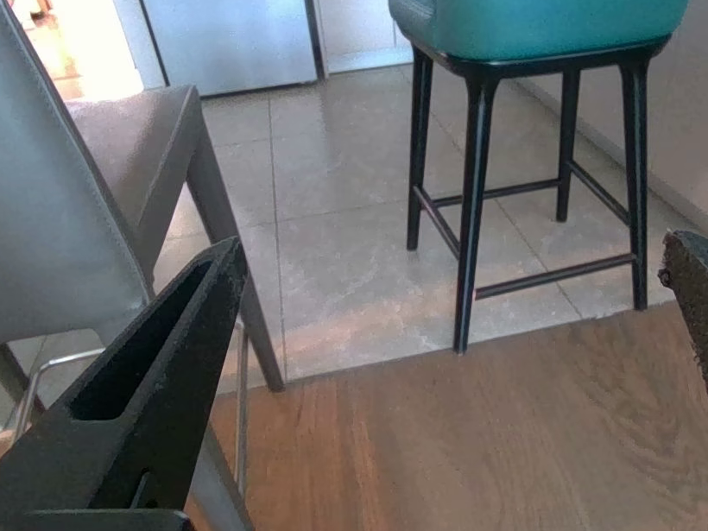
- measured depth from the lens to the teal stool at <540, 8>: 27.6 inches.
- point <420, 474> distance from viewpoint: 34.3 inches.
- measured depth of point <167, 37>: 90.4 inches.
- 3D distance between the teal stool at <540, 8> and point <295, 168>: 46.2 inches.
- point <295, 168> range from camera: 70.8 inches.
